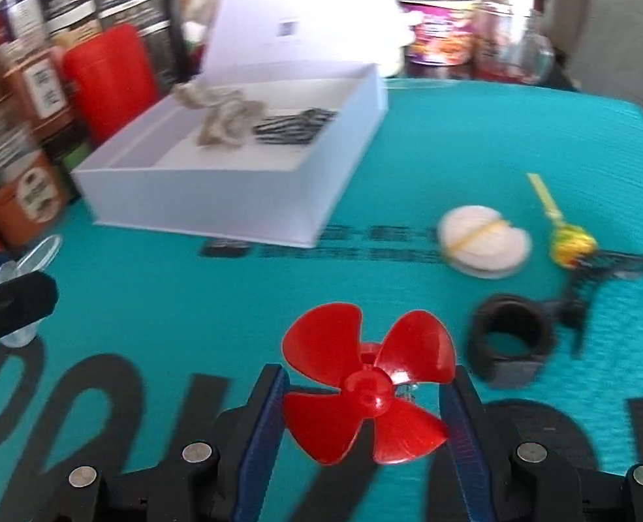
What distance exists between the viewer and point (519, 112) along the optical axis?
1.147 ft

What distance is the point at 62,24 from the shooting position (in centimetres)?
38.4

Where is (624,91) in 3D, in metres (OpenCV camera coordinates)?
(0.566, -0.334, 0.555)

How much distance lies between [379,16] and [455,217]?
25.5 cm

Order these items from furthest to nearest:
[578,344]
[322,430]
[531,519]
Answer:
[578,344] → [322,430] → [531,519]

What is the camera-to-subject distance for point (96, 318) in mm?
242

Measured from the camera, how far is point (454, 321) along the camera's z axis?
19.9 cm

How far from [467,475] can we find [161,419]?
158 millimetres

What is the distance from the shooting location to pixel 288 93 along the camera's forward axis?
418 millimetres

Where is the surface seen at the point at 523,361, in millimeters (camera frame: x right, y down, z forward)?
(83, 42, 149)

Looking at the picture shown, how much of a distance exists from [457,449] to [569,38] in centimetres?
357.8

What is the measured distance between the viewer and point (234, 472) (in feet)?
0.238

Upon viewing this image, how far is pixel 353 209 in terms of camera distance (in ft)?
0.920

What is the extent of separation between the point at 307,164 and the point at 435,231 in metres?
0.092

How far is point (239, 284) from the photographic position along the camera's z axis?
243 millimetres

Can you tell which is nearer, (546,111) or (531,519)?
(531,519)

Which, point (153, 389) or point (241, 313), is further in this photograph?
point (241, 313)

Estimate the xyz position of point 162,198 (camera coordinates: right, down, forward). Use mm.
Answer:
(-117, -46, 275)

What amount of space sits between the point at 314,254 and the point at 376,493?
5.87 inches

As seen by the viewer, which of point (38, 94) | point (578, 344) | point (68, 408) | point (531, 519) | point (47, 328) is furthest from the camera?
point (38, 94)

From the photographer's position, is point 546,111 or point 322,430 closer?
point 322,430

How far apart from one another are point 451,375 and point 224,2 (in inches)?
19.89

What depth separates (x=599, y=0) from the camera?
24.20 inches
